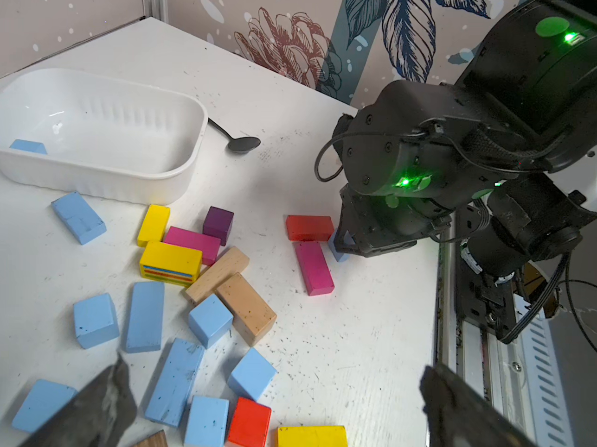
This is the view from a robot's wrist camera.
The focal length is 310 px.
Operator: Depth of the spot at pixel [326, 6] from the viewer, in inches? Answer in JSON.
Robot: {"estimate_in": 23.5}
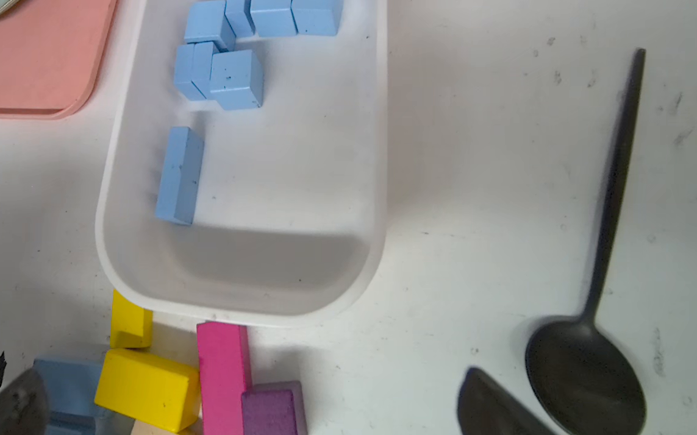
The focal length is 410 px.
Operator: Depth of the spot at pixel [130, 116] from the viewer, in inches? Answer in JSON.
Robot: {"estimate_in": 9.3}
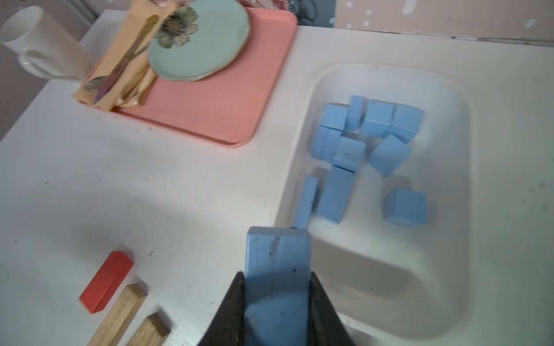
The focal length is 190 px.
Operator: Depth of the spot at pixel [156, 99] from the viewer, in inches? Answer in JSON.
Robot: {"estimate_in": 13.7}
